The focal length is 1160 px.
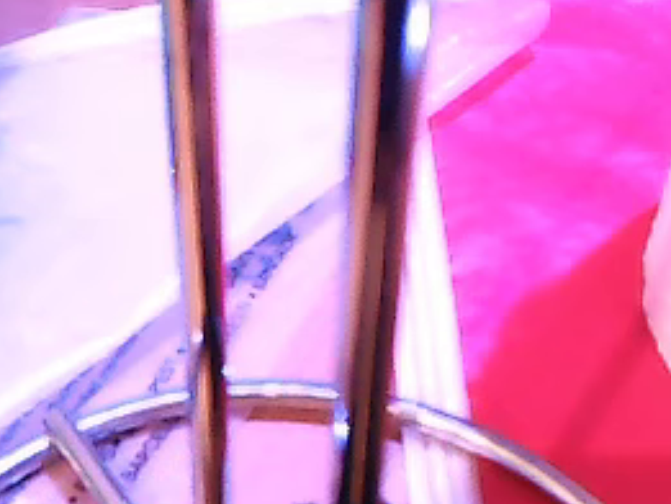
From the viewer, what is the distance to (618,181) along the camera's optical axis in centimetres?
26.4

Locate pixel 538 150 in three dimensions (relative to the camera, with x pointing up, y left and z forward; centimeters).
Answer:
(2.3, -4.7, 27.1)

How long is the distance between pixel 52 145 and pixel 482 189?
0.316 ft

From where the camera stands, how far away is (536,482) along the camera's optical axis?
7.75 inches

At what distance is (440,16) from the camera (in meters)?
0.30

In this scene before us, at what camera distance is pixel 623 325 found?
0.753ft

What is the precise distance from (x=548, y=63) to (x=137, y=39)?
0.10 metres

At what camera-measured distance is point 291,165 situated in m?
0.26

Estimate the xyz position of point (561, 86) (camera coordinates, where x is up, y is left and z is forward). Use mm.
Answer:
(41, -56, 291)

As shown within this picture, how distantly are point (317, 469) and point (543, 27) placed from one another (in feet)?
0.51

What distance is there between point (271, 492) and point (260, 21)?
146 millimetres

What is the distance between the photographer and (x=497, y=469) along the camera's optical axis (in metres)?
0.20

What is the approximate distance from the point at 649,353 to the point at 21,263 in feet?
0.41

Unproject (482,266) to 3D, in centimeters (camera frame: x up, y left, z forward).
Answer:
(-0.3, -3.0, 24.0)

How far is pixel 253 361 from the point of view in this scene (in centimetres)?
21.7

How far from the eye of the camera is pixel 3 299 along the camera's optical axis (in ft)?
0.73

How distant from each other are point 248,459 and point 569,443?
0.06 metres

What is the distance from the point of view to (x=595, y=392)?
0.708ft
